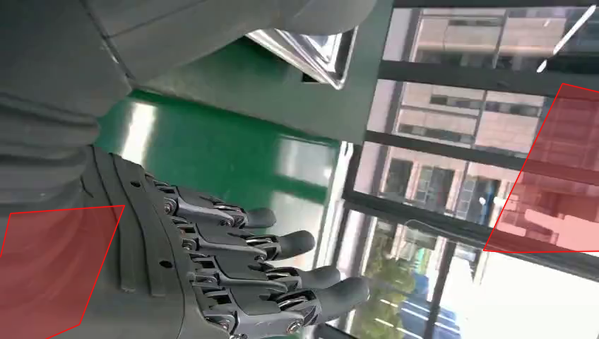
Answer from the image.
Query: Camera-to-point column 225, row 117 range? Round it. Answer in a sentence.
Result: It's about 36 centimeters away.
